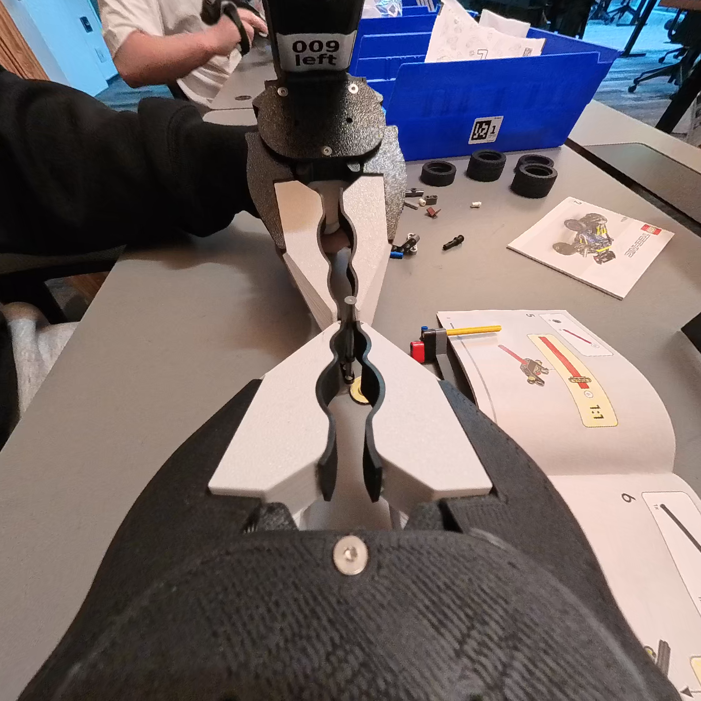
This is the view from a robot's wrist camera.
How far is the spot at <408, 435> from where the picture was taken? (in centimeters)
Looks like 7.6 cm.
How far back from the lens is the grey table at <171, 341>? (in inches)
Its depth is about 8.8 in.
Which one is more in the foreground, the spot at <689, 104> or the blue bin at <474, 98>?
The blue bin at <474, 98> sits closer.
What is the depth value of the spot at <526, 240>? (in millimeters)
I'd estimate 293 mm.
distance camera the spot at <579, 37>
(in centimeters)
Maybe 253.4 cm.
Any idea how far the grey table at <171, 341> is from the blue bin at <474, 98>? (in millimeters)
Estimated: 444 mm.
